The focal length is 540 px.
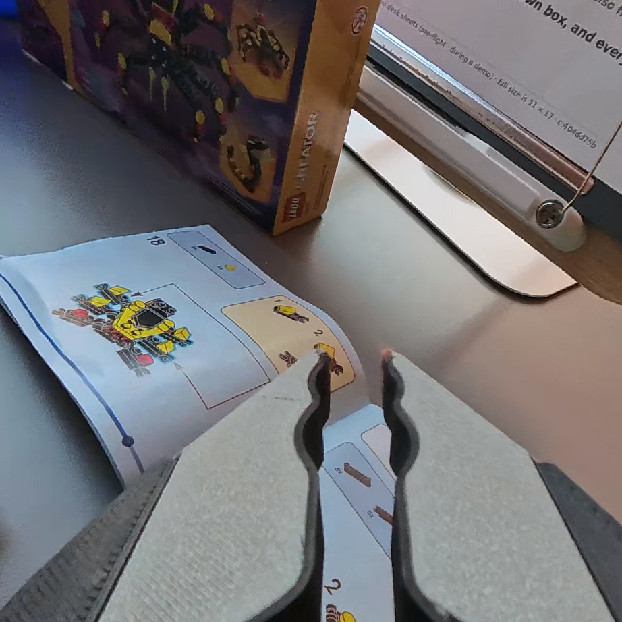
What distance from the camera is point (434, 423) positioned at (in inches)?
3.98

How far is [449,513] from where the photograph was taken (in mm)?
78

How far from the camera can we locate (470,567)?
2.69 inches

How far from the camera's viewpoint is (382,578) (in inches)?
6.55

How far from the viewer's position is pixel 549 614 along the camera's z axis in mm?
60

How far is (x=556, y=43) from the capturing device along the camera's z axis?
9.95 inches

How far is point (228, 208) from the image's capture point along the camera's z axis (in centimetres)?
30.4

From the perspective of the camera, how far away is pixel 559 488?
0.082 meters

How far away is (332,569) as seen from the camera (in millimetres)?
165
